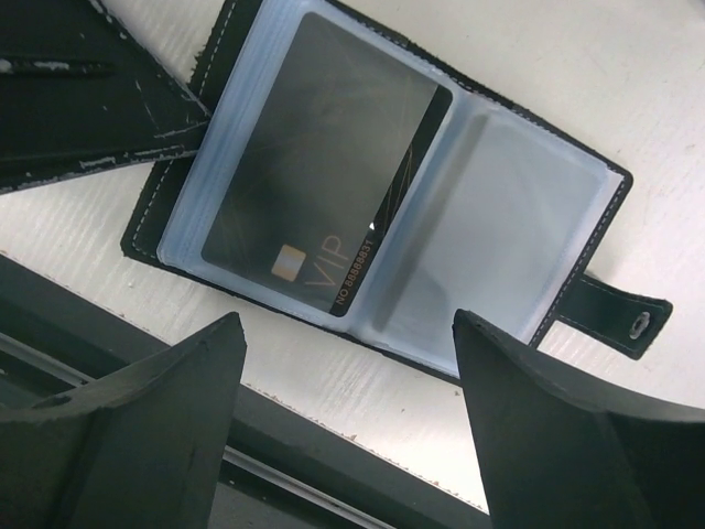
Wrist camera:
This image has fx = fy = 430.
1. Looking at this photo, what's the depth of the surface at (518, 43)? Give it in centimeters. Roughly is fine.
Its depth is about 15 centimeters.
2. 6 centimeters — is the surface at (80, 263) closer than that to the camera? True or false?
False.
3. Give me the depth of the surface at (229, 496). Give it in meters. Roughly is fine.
That's 0.17 meters.
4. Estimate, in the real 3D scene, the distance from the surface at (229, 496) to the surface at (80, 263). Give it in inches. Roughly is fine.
Looks like 4 inches.
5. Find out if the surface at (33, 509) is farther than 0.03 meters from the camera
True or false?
True.
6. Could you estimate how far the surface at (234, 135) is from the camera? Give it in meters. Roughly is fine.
0.13 meters, roughly.
